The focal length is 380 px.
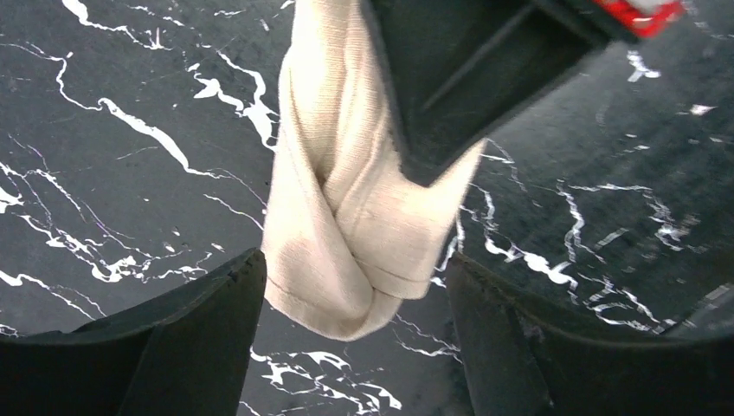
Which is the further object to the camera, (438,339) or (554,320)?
(438,339)

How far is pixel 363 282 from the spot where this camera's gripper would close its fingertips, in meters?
0.03

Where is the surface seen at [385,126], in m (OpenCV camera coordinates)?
(0.010, -0.033, 0.148)

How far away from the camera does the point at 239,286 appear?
11.6cm

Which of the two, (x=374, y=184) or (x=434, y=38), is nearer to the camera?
(x=434, y=38)

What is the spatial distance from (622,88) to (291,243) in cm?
15.9

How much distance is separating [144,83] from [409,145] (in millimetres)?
126

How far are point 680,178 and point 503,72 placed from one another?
127 millimetres

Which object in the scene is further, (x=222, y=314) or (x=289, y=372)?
(x=289, y=372)

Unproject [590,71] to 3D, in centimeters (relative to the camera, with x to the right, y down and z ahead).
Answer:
(9.8, -5.9, 15.7)

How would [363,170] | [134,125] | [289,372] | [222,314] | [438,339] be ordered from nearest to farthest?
[222,314] → [363,170] → [134,125] → [438,339] → [289,372]

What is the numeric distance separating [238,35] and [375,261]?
0.380ft

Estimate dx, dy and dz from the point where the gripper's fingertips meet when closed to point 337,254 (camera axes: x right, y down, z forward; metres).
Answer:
(-0.008, 0.001, 0.017)

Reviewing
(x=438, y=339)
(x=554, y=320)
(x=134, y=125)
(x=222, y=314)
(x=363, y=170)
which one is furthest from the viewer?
(x=438, y=339)

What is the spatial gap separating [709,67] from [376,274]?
0.542ft

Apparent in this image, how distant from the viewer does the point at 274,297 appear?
0.581 feet

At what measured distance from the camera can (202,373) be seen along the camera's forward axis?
3.56 inches

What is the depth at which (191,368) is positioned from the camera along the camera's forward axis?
8.5 centimetres

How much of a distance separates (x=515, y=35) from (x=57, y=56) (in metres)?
0.19

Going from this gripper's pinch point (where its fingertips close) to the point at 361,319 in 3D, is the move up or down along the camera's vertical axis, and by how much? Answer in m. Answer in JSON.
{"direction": "down", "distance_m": 0.033}

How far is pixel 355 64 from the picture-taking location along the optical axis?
14.5 cm

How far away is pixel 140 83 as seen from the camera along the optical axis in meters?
0.17

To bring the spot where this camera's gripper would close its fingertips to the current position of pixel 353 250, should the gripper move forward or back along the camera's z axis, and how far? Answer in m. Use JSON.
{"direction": "forward", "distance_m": 0.024}

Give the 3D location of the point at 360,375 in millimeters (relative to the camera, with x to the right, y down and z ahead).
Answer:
(0, 108, 246)

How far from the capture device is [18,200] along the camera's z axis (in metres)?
0.20

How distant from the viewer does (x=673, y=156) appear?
0.559 ft

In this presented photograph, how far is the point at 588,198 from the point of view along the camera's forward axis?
0.18 m
